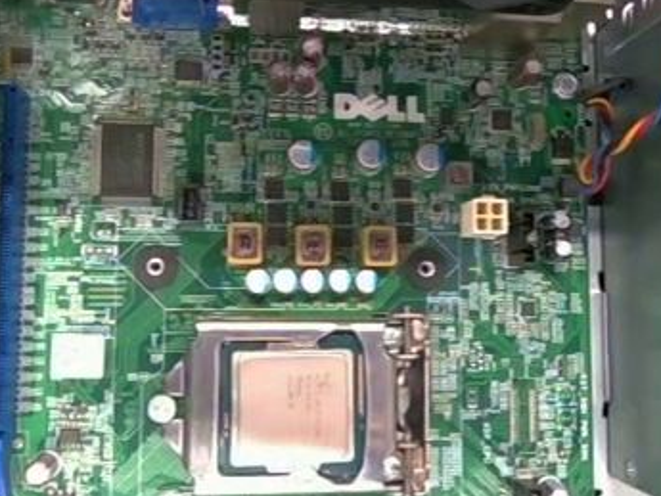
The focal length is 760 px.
[request] Distance of point (292,77) from the lens?
(A) 23 inches
(B) 14 inches
(C) 8 inches
(D) 5 inches
[reply] C
[request] So is point (516,338) further from the camera than 20 inches, would you say?
(A) No
(B) Yes
[reply] A
[request] Determine the distance from point (58,378) to point (196,94).
(A) 5 inches
(B) 2 inches
(C) 3 inches
[reply] C
[request] Please give distance of point (589,456) from point (292,77).
(A) 12 inches
(B) 3 inches
(C) 5 inches
(D) 26 inches
[reply] C
[request] Along the viewing direction, how far away is point (96,341)?
(A) 8 inches
(B) 14 inches
(C) 5 inches
(D) 3 inches
[reply] A
[request] What's the camera depth reading for point (58,378)?
(A) 15 inches
(B) 8 inches
[reply] B
